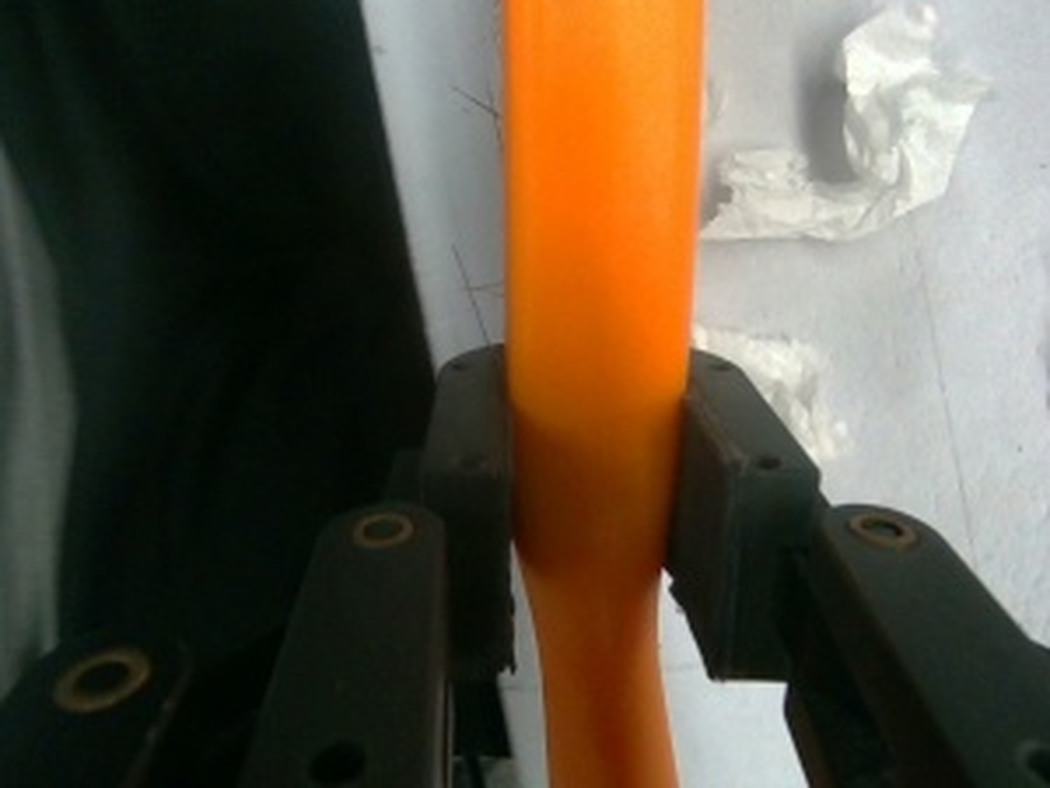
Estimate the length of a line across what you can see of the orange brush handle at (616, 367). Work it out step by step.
Physical size ≈ 2.1 cm
Opposite edges: (509, 367), (684, 367)
Size in the image = 684 - 509 = 175 px
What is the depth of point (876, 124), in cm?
16.1
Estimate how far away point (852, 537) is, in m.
0.07
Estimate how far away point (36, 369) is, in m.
0.25
